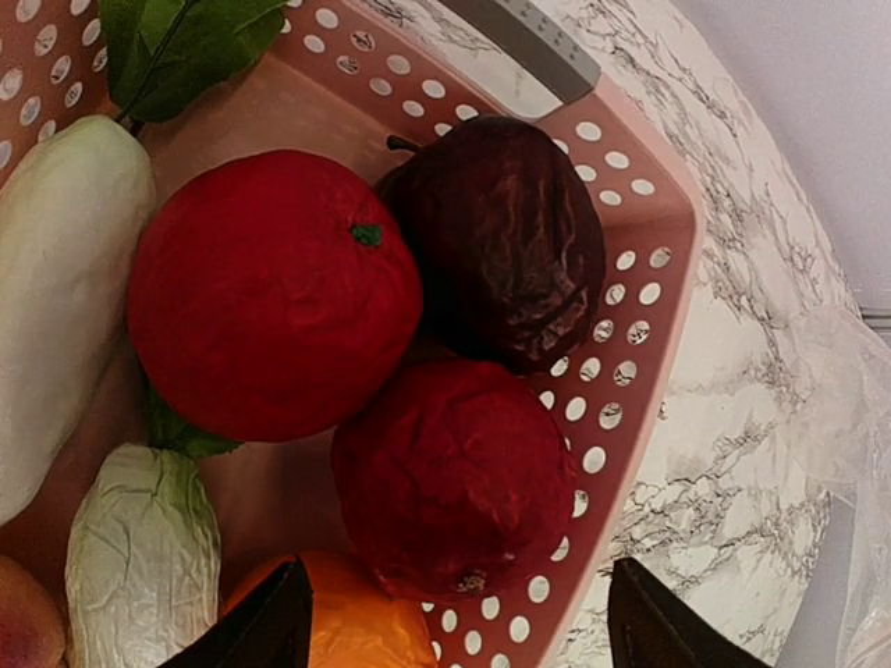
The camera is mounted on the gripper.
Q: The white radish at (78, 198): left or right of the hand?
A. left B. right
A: A
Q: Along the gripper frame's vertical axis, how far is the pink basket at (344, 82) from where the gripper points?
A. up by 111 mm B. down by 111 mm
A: A
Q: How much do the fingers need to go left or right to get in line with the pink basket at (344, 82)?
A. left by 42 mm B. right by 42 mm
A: A
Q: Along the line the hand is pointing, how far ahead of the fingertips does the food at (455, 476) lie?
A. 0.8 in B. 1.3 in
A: A
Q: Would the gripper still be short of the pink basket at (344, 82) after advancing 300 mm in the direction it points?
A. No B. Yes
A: A
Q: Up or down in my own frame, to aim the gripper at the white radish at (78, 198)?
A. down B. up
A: B
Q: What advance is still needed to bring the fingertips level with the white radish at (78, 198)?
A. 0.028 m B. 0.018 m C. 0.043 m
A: A
